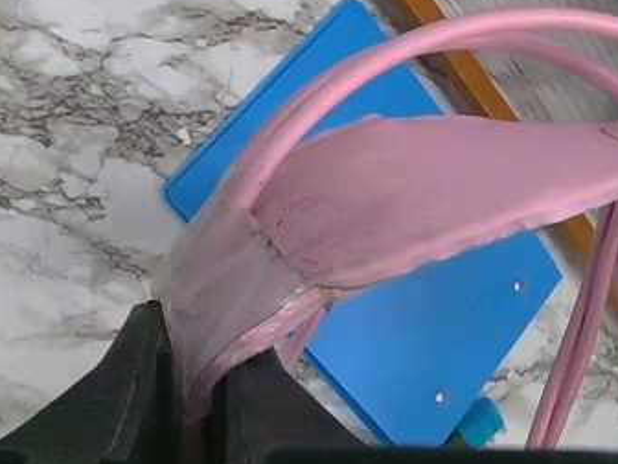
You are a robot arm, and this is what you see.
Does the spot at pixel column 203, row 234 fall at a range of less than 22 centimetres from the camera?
yep
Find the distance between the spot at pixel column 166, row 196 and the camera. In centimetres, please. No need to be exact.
about 35 centimetres
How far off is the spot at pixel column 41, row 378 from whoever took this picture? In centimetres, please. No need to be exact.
about 32 centimetres
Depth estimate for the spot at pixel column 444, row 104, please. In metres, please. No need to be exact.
about 0.45 metres
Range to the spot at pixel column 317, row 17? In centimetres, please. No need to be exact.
about 39 centimetres
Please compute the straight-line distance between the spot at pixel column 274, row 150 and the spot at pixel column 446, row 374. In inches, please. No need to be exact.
about 13 inches
